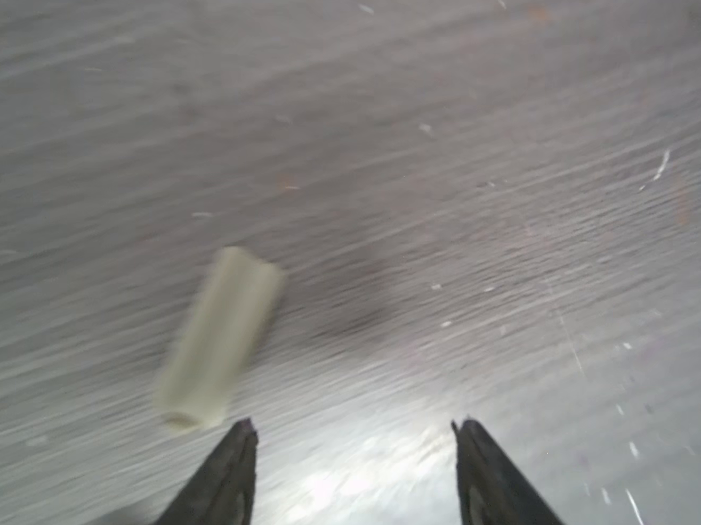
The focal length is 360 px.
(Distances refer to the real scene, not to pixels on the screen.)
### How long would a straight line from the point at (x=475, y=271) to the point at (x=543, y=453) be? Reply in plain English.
A string stretched from the point at (x=475, y=271) to the point at (x=543, y=453) would measure 0.076 m.

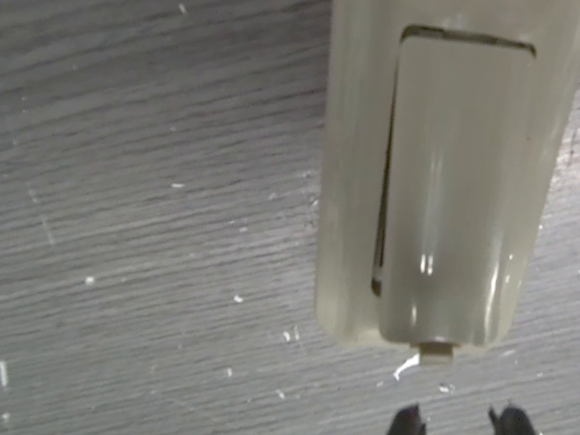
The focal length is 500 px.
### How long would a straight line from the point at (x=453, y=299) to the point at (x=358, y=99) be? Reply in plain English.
A string stretched from the point at (x=453, y=299) to the point at (x=358, y=99) would measure 0.041 m.

